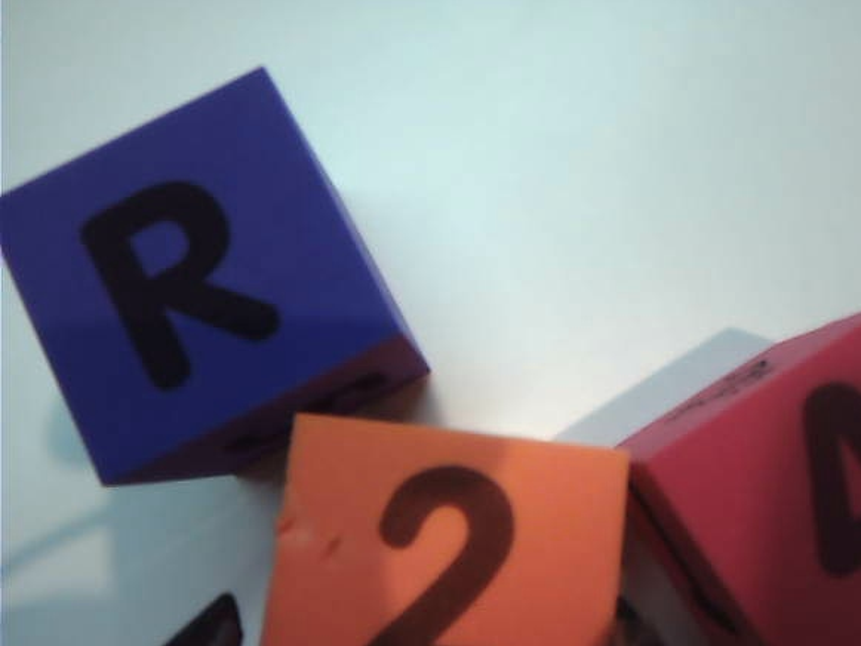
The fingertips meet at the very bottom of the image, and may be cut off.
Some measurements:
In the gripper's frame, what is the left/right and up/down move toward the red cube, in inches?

Right: 2 in, then up: 1 in.

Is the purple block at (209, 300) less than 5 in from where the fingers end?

Yes.

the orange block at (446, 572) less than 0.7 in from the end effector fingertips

Yes.

